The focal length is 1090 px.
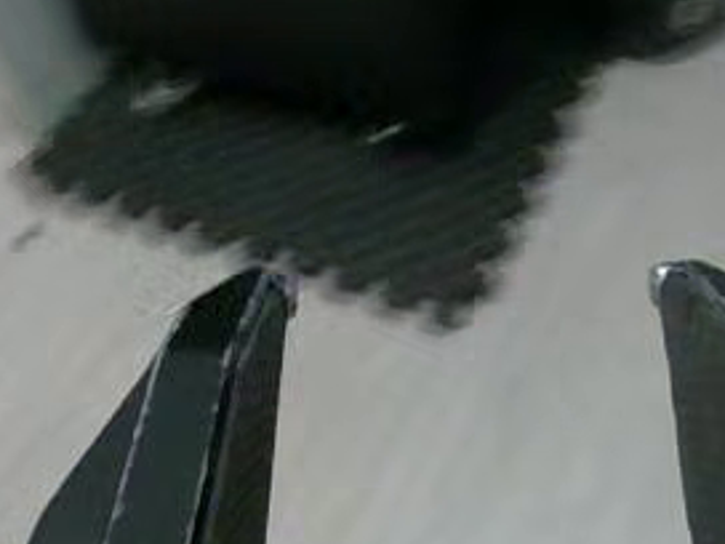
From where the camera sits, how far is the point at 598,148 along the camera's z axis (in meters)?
1.092

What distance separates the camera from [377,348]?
39.06 inches

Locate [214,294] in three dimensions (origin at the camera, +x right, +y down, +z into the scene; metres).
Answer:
(-0.013, 0.002, 0.100)

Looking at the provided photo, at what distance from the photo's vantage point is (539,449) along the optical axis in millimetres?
911

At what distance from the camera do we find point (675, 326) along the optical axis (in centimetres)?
10.9

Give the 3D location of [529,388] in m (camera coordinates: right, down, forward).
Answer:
(0.145, 0.099, 0.944)

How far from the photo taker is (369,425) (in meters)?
0.950

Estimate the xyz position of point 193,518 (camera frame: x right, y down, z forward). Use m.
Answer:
(-0.011, 0.017, 0.075)

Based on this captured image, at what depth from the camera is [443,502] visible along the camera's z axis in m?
0.899

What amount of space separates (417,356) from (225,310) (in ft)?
2.914

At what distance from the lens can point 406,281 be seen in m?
1.011

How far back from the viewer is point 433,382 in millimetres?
961

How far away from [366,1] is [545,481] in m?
0.442

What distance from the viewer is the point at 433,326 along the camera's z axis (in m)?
0.994

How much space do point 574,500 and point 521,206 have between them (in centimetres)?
29.9
